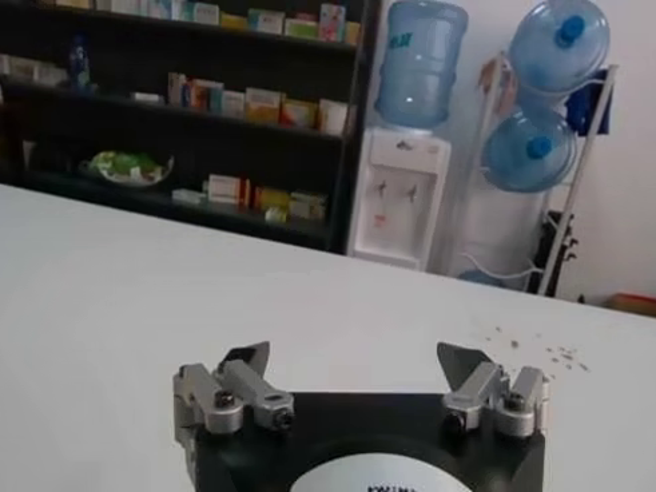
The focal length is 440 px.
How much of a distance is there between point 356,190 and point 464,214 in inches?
22.41

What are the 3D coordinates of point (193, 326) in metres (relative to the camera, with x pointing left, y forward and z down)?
(0.133, 0.434, 0.080)

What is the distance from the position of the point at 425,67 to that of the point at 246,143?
86.9cm

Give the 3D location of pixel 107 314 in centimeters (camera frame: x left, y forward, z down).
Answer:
(21.8, 43.3, 6.8)

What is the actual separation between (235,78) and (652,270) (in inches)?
77.43

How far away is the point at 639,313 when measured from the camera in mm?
1818

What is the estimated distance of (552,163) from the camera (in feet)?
4.394

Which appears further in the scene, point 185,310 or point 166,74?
point 166,74

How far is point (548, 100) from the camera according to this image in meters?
1.460

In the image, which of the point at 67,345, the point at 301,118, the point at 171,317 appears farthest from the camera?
the point at 301,118

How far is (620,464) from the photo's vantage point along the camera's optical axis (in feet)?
1.085

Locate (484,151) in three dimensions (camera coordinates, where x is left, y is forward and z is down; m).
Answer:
(-0.542, 1.506, -0.326)

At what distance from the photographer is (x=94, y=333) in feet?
1.322

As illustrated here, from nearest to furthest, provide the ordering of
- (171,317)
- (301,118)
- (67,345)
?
(67,345), (171,317), (301,118)

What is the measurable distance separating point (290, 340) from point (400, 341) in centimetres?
11.4

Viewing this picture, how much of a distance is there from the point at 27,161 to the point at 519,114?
2.076 meters

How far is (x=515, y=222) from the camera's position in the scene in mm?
1853

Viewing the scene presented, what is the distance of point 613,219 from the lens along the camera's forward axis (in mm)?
1797

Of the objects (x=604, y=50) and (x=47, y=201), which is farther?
(x=604, y=50)

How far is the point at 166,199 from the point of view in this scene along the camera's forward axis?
1858mm

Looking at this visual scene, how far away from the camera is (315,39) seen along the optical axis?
158.2 cm

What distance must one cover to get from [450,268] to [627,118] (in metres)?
0.896
